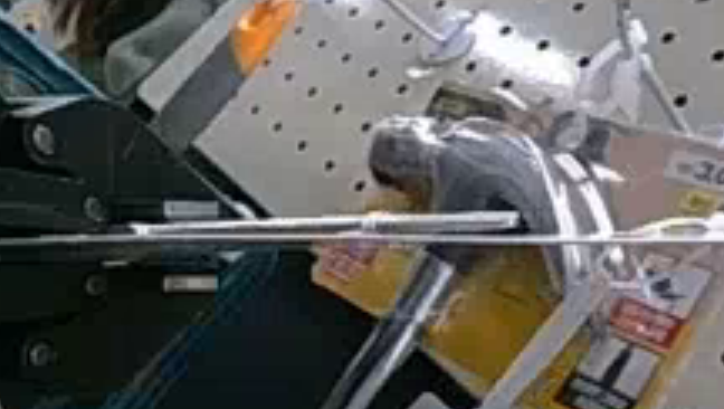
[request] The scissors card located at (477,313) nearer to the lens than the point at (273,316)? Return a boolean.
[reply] True
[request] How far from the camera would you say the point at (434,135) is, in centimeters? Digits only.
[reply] 24.4
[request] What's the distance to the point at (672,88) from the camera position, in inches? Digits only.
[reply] 12.6
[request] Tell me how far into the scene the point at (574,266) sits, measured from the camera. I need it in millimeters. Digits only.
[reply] 175
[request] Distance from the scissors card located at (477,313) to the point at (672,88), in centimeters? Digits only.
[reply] 17.6
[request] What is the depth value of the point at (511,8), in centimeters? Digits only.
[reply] 40.8
